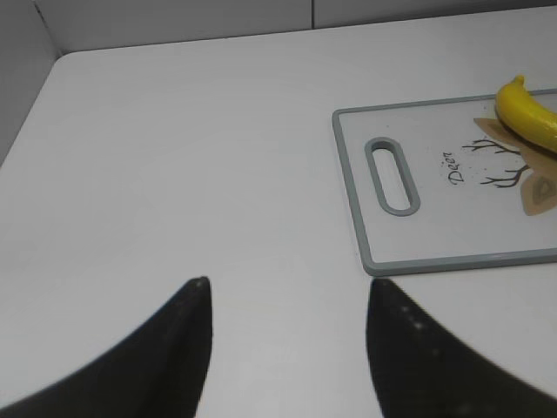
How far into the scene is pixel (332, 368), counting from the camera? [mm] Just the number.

330

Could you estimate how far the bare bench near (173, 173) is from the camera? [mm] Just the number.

477

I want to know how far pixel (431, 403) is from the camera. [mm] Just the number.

73

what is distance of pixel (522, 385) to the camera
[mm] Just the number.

70

